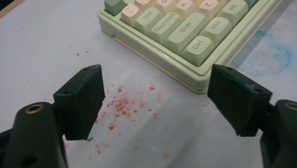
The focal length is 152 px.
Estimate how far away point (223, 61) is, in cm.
11.8
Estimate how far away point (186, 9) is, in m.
0.134
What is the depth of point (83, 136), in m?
0.077
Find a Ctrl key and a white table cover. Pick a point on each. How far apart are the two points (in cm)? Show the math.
Ctrl key: pixel (198, 48), depth: about 11.5 cm
White table cover: pixel (45, 45), depth: about 21.5 cm
Gap across the image: about 18.7 cm
Depth gap = 21.5 - 11.5 = 10.0 cm
Total distance = sqrt(gap across the image^2 + depth gap^2) = sqrt(18.7^2 + 10.0^2) = 21.2 cm
